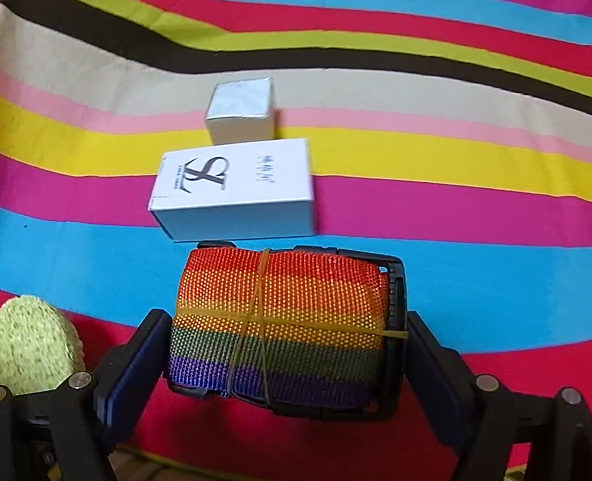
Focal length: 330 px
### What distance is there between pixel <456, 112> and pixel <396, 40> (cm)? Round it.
13 centimetres

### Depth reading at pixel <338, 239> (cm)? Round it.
18 centimetres

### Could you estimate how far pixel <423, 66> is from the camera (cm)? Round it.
27 centimetres

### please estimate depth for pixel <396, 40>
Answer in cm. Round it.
29 centimetres

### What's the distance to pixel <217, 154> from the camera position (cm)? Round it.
17 centimetres

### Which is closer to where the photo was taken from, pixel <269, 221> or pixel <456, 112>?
pixel <269, 221>

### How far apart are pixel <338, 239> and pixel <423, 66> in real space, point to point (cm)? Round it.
21 centimetres

